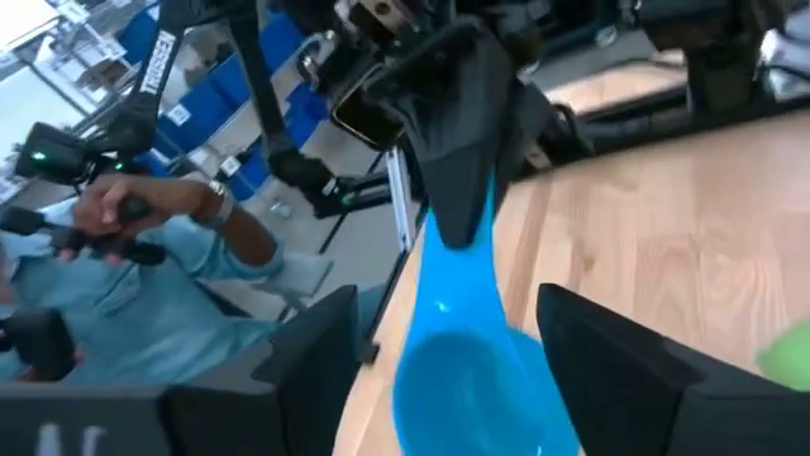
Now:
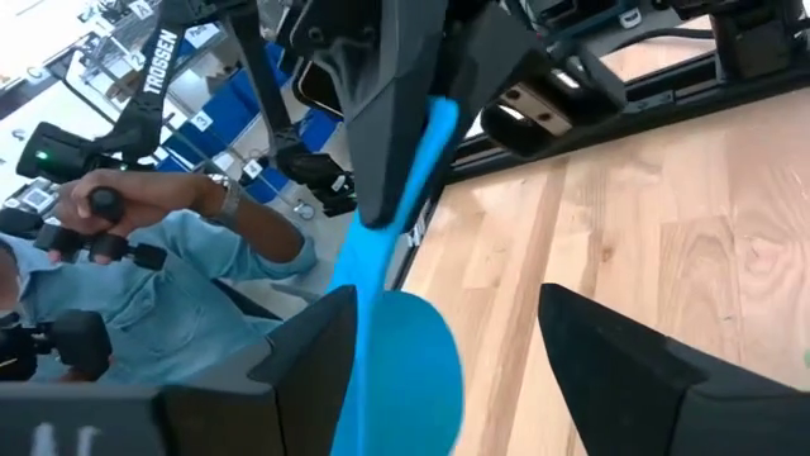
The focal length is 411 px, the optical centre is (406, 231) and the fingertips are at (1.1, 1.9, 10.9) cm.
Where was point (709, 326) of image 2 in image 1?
[677, 329]
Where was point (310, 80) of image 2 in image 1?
[345, 107]
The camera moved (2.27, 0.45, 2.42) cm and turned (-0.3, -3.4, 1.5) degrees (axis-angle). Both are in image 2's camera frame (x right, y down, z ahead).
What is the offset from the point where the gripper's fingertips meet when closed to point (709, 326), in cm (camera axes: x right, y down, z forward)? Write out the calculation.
Same point in image 1: (677, 329)
Lens distortion: small
Corrected for the turn = (677, 329) rotated by (0.3, 3.4, -1.5) degrees = (716, 323)
Disparity in x = 716 - 709 = 7 px, too small to triangulate
Depth: about 26.2 cm
Right of the camera: about 19.6 cm
Down from the camera: about 6.1 cm
From the fingertips = (right, down, depth) - fingertips = (19.6, 6.1, 26.2) - (1.1, 1.9, 10.9) = (18.5, 4.2, 15.3) cm
Between the fingers? no
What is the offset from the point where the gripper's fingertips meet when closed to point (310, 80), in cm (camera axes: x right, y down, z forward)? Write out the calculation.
Same point in image 1: (345, 107)
Lens distortion: small
Corrected for the turn = (345, 107) rotated by (0.3, 3.4, -1.5) degrees = (366, 107)
Disparity in x = 366 - 310 = 56 px
Pixels from centre = 366 - 406 = -40 px
Depth = (focal length * move right - pixels from centre * move ahead) / disparity = (411 * 2.27 - (-40) * 2.42) / 56 = (932.97 - (-96.8)) / 56 = 1029.77 / 56 = 18.4 cm
Right of the camera = (x - centre x) * depth / focal length = (310 - 406) * 18.4 / 411 = -4.3 cm
Down from the camera = (y - centre y) * depth / focal length = (80 - 231) * 18.4 / 411 = -6.8 cm
From the fingertips = (right, down, depth) - fingertips = (-4.3, -6.8, 18.4) - (1.1, 1.9, 10.9) = (-5.4, -8.7, 7.5) cm
Between the fingers? no
